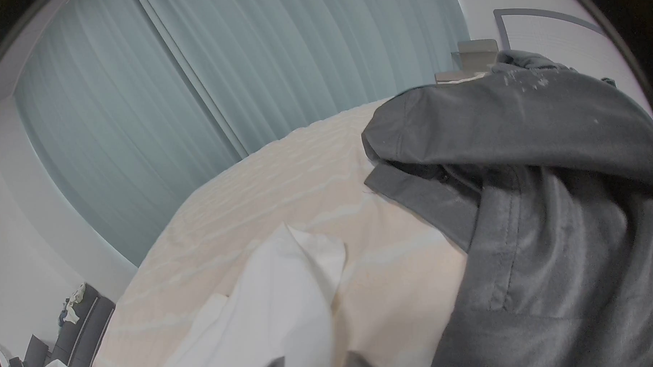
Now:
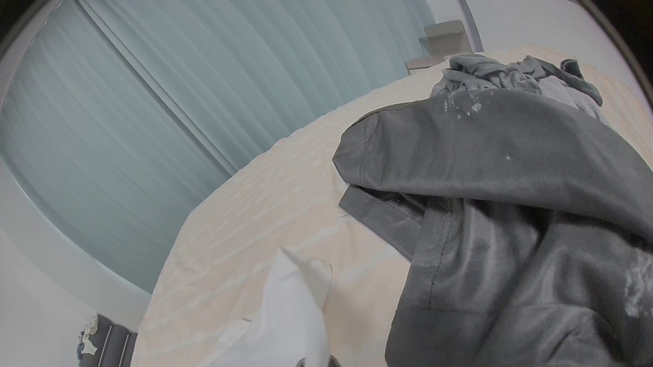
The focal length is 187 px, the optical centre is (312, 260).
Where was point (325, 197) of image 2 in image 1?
[346, 175]
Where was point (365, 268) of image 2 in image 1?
[401, 252]
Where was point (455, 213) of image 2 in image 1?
[526, 191]
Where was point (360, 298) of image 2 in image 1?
[394, 291]
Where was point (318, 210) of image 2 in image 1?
[337, 187]
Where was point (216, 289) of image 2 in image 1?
[201, 266]
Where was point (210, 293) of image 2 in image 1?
[194, 269]
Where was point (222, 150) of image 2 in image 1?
[237, 133]
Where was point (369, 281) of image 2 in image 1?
[408, 269]
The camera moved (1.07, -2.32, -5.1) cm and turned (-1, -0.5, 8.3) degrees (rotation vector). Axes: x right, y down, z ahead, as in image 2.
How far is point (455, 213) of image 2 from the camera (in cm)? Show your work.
In image 1: (526, 191)
Lens distortion: too large to triangulate
Depth by eye: about 11.3 cm
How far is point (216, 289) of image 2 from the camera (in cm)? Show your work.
In image 1: (201, 266)
Lens distortion: too large to triangulate
Depth by eye: about 29.2 cm
